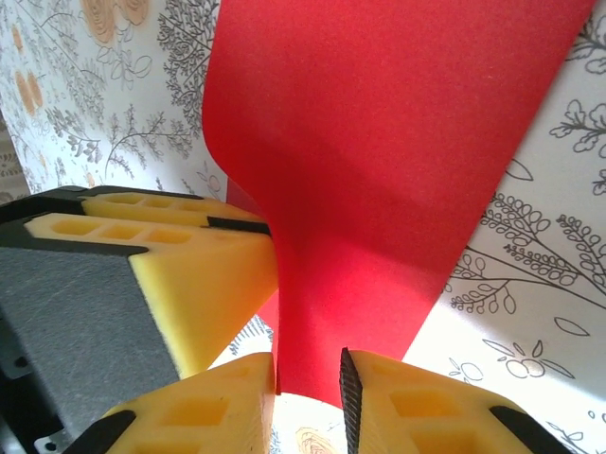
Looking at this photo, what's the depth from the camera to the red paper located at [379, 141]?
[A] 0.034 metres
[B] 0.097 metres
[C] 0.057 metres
B
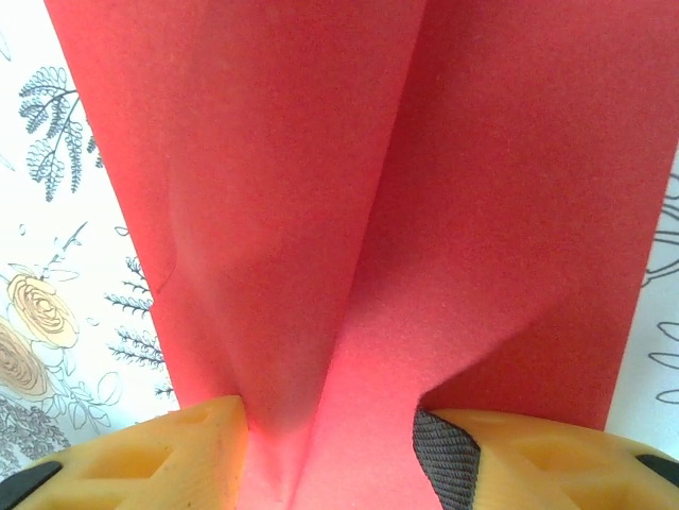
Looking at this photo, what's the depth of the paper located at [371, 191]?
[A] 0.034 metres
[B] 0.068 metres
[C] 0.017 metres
B
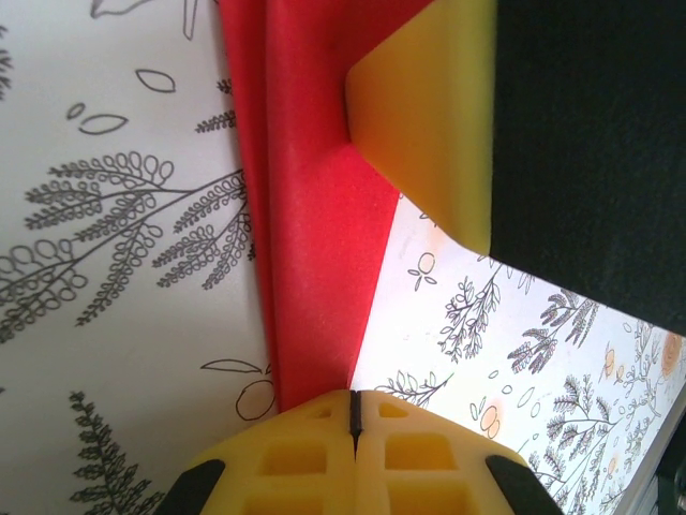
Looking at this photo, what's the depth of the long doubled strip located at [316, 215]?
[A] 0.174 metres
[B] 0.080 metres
B
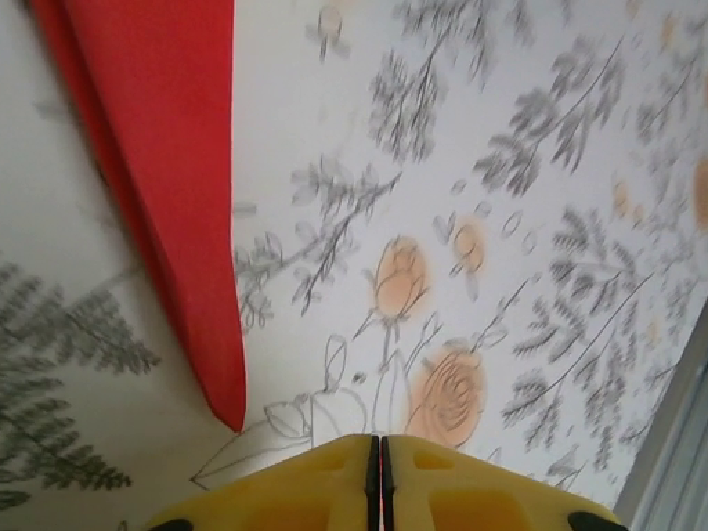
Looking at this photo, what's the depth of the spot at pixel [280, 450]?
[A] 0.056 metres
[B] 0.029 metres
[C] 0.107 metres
C
